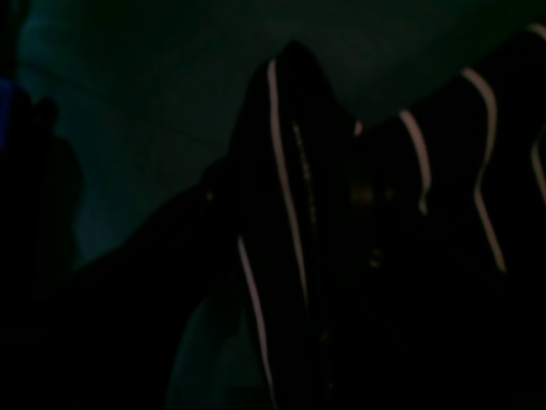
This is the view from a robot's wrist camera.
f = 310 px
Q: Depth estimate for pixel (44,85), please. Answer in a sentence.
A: Pixel (44,85) has a depth from the camera of 15.7 centimeters.
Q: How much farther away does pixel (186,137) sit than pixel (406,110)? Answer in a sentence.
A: The depth gap between pixel (406,110) and the farther pixel (186,137) is 2.2 centimeters.
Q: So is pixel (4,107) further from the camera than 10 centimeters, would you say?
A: yes
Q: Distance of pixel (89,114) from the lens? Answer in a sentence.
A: The camera is separated from pixel (89,114) by 15.5 centimeters.
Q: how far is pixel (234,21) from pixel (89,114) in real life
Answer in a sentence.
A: The actual distance between pixel (89,114) and pixel (234,21) is close to 8.2 centimeters.
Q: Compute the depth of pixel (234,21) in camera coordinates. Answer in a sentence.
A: Pixel (234,21) sits 14.0 centimeters from the camera.
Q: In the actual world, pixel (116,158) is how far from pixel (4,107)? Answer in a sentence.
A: Between pixel (116,158) and pixel (4,107), the distance is 4.4 centimeters.
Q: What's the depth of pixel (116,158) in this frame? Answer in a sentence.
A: Pixel (116,158) lies at roughly 15.4 centimeters from the camera.
